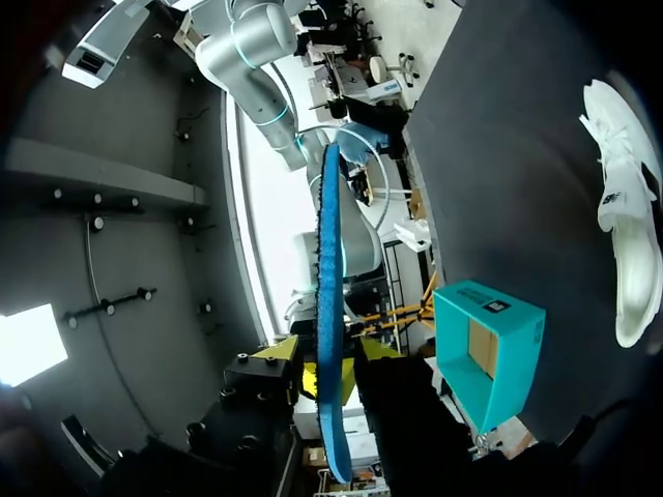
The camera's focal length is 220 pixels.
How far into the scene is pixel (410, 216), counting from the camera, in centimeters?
approx. 301.0 cm

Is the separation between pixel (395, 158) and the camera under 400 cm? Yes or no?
yes

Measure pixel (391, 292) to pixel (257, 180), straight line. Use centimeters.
approx. 256.1 cm

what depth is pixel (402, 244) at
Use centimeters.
approx. 307.5 cm

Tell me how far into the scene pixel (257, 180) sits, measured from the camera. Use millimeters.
approx. 3172 mm

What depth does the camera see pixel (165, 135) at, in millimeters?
approx. 2162 mm

